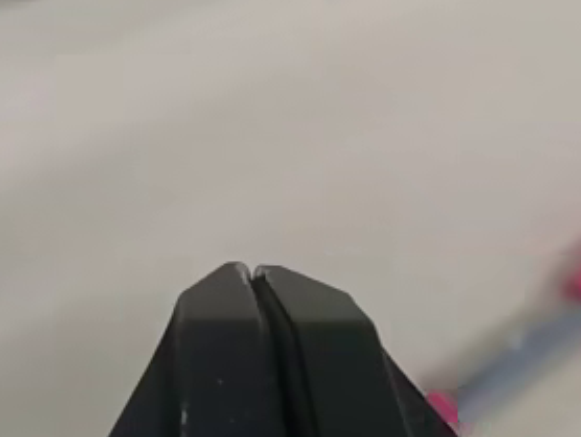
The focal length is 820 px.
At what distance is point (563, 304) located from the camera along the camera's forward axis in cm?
19.0

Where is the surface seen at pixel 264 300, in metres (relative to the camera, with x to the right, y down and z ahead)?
(-0.003, 0.008, 0.082)

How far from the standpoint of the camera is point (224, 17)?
0.197 m

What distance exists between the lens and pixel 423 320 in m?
0.182

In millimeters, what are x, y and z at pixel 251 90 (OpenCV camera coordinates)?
(-10, -30, 192)

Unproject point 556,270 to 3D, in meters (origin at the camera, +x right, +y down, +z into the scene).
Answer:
(0.061, 0.012, 0.195)

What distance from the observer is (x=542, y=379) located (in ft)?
0.608

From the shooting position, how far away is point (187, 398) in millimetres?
66

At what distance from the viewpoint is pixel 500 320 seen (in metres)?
0.187

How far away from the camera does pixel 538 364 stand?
0.603ft

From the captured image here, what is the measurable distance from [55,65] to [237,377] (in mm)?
132

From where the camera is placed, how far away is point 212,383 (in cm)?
6.8

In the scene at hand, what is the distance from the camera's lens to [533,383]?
184mm
